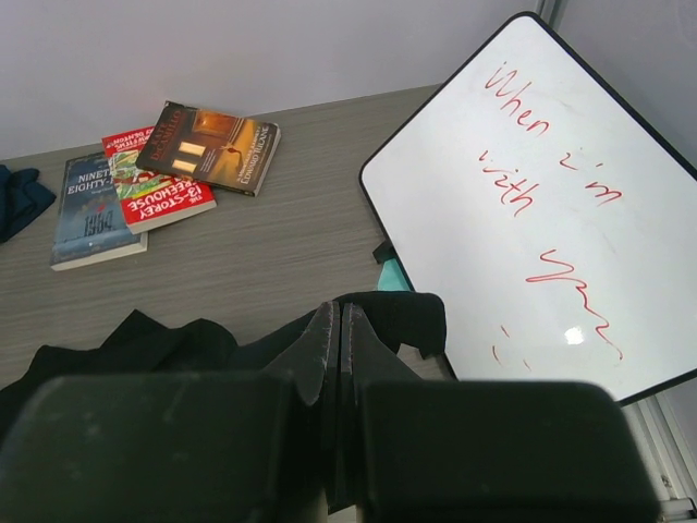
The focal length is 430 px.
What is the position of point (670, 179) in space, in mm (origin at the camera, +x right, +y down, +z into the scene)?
(280, -72, 369)

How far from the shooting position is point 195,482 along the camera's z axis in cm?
3.0

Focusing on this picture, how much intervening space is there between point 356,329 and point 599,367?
0.362m

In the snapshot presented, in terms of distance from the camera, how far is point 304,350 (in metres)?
0.098

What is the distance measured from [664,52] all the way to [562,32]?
8.29 inches

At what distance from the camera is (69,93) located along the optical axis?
66.2 cm

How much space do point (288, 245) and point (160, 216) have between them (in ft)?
0.644

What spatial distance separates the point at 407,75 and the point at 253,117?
27.4 cm

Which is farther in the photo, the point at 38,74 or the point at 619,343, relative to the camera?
the point at 38,74

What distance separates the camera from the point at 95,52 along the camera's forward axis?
611mm

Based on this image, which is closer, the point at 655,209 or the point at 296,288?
the point at 655,209

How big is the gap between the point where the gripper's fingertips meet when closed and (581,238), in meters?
0.348

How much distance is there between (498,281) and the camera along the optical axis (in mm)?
460

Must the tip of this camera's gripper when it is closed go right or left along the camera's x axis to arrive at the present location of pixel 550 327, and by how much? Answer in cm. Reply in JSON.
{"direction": "right", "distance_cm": 20.0}

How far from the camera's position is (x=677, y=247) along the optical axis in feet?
1.177

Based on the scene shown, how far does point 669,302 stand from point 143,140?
2.416 ft

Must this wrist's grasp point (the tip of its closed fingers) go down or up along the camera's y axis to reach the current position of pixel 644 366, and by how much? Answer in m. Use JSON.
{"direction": "down", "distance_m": 0.073}

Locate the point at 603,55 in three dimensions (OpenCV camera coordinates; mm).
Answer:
(322, -262, 536)

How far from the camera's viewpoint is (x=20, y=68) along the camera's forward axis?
618 mm

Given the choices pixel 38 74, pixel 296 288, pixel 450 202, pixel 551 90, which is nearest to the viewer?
pixel 551 90

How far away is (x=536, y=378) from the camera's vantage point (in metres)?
0.421

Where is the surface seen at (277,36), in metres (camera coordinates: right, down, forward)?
(-0.107, -0.330, 0.622)

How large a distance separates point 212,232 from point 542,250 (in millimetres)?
455

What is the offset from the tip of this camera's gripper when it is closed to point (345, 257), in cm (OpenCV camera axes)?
(-0.3, -2.3, 44.7)

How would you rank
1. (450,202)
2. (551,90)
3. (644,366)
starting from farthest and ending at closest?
1. (450,202)
2. (551,90)
3. (644,366)

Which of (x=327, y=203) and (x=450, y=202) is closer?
(x=450, y=202)

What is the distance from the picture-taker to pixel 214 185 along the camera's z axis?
0.658 meters
